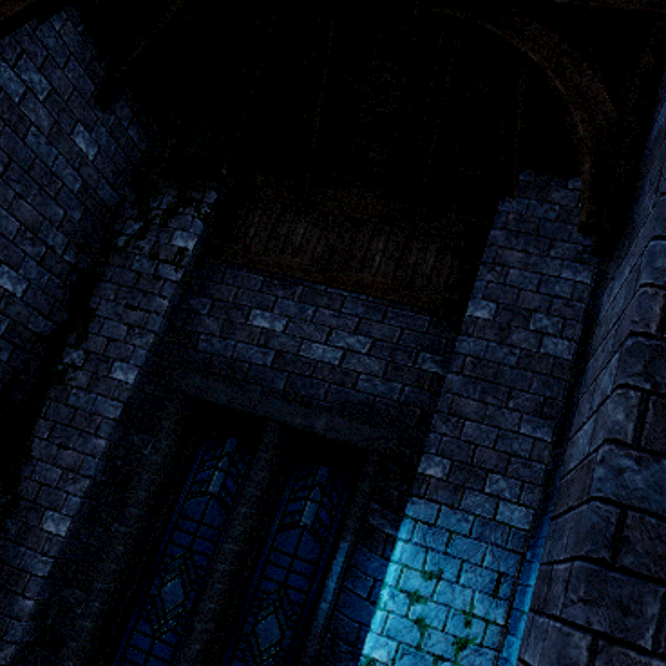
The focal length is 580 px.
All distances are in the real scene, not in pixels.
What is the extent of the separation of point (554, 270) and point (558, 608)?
4008 mm

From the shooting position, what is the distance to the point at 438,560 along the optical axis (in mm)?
4424

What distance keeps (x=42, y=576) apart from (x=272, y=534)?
2026 millimetres

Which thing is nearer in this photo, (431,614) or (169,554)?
(431,614)

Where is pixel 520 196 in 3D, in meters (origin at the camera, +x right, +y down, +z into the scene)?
(1.79, -1.27, 5.61)

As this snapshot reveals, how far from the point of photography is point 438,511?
4575 millimetres

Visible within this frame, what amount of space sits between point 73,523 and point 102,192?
11.0 feet

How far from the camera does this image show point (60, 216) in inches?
228

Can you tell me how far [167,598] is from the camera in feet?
17.4

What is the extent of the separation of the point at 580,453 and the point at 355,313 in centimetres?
372

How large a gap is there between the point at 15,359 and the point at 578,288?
5259 millimetres

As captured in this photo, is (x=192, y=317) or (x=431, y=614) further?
(x=192, y=317)

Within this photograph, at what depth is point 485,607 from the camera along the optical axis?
4226 mm

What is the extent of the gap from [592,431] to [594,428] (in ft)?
0.06

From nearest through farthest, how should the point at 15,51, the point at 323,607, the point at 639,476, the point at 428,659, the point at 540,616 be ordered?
the point at 639,476 < the point at 540,616 < the point at 428,659 < the point at 323,607 < the point at 15,51

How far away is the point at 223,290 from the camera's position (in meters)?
6.12

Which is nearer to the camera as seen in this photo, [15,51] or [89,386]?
[15,51]

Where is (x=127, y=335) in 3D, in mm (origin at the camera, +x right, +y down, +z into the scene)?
(-2003, 58, 5763)

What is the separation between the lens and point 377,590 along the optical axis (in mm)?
4671

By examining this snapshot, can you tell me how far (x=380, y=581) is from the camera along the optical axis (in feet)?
15.4

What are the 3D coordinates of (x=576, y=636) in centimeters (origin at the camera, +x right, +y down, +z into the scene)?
(69, 86, 155)

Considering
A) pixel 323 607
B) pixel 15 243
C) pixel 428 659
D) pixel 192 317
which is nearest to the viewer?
pixel 428 659

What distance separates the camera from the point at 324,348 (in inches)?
222
